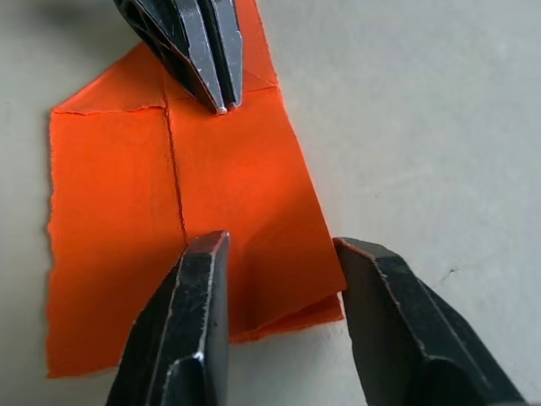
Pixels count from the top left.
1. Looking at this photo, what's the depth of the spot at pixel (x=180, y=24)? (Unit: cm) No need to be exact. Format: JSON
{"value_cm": 11}
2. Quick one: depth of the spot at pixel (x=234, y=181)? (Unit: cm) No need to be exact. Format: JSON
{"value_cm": 12}
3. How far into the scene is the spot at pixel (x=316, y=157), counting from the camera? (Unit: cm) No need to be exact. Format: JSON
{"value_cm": 13}
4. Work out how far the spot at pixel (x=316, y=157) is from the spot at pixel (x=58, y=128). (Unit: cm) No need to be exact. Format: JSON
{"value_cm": 8}
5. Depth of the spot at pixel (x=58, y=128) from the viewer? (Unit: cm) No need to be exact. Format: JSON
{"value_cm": 12}
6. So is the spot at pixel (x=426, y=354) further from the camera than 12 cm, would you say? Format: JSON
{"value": false}
